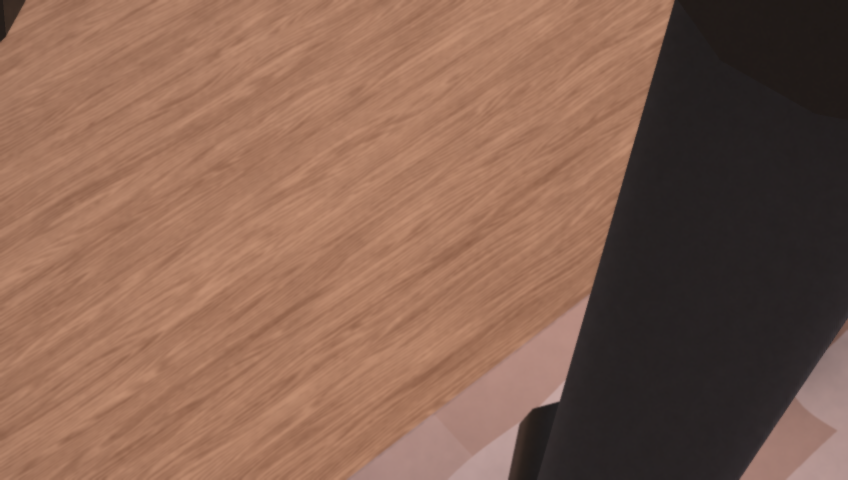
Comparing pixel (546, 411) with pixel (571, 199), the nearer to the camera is pixel (546, 411).
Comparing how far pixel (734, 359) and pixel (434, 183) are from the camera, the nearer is pixel (734, 359).
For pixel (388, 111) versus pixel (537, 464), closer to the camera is pixel (537, 464).
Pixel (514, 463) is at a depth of 57 centimetres.
